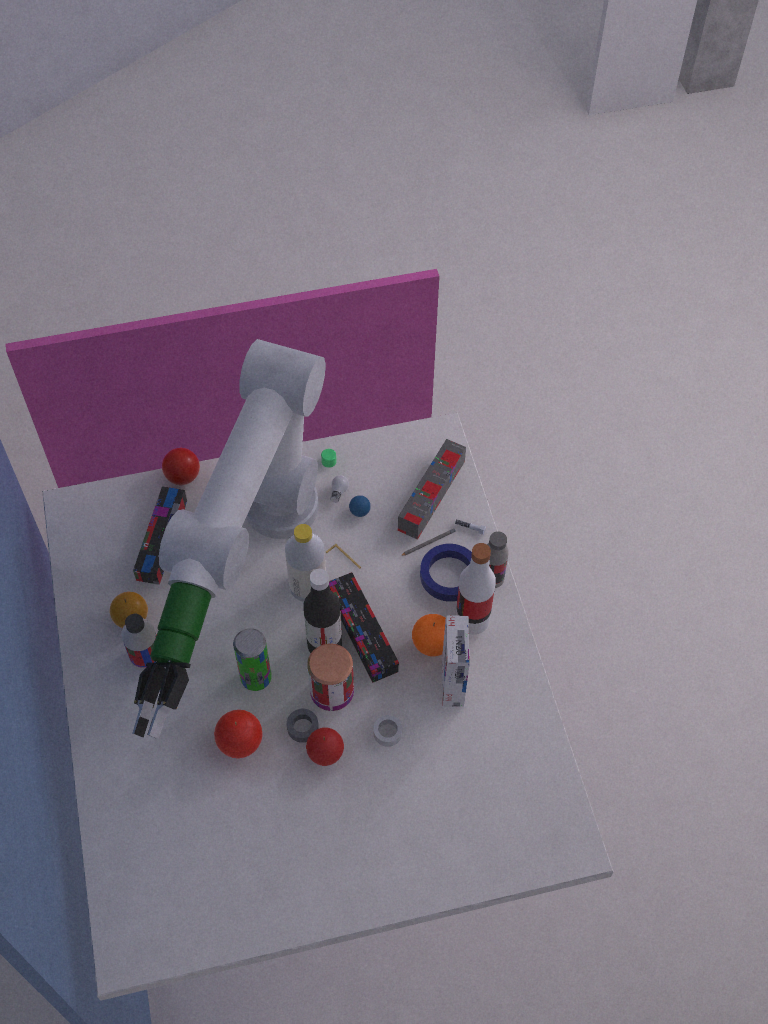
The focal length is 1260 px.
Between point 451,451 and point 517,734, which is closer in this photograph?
point 517,734

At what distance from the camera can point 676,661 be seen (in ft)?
10.341

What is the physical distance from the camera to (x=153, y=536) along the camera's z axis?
2.251m

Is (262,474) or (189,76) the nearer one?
(262,474)

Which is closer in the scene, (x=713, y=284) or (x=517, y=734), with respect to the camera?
(x=517, y=734)

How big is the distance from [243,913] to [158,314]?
88.91 inches

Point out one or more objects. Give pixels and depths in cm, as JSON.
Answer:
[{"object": "box", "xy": [154, 534], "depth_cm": 225.3}]

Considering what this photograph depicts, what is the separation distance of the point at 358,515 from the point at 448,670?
0.416m

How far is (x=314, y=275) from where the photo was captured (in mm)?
3866

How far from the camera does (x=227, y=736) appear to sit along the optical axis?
201.2 centimetres

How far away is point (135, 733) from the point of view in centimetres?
194.7

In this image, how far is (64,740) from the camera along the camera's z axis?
2266mm

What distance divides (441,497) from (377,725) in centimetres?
47.2

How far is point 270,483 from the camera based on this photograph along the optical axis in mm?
2198

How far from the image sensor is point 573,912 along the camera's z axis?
2812 millimetres

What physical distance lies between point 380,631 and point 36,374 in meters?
0.836

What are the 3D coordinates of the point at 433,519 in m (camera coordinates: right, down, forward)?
(0.091, 0.014, 2.318)

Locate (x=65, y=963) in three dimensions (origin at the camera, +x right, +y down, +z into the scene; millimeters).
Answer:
(-471, 668, 1860)
